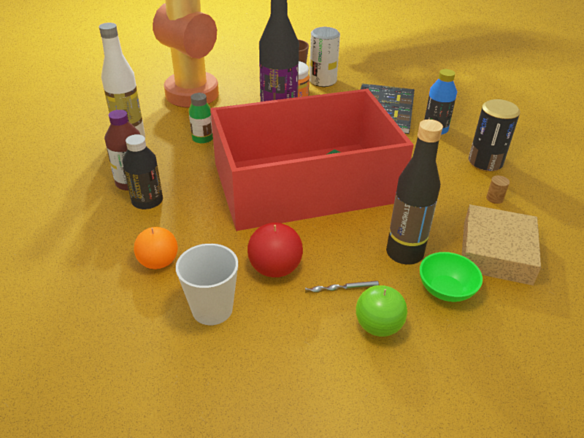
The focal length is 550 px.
Q: Between the box at (502, 244) and the bottle at (119, 78), what's closest to the camera?
A. the bottle
B. the box
A: B
Q: Tell me how far into the scene pixel (437, 212) sits, measured from the camera.
A. 95.5 cm
B. 57.8 cm
A: A
Q: How far away from the viewer does the cup at (206, 273) sit?
A. 23.7 cm
B. 52.3 cm
C. 77.8 cm
D. 35.2 cm
A: C
Q: Which is closer to where the photo was taken from, pixel (346, 161) or pixel (193, 99)?
A. pixel (193, 99)
B. pixel (346, 161)
A: B
Q: Estimate the distance from the camera to pixel (436, 272).
A. 83.5 cm
B. 57.2 cm
C. 39.2 cm
A: A
Q: Of pixel (120, 50) and pixel (231, 260), which lies nearer to the camera?
A. pixel (231, 260)
B. pixel (120, 50)
A: A
Q: how far away is pixel (110, 404) from the camera in this shot
A. 122.2 cm
B. 66.8 cm
A: B
Q: Calculate the distance from the cup at (206, 273) to the bottle at (119, 78).
A. 15.6 cm
B. 9.2 cm
C. 26.5 cm
D. 44.9 cm
A: D
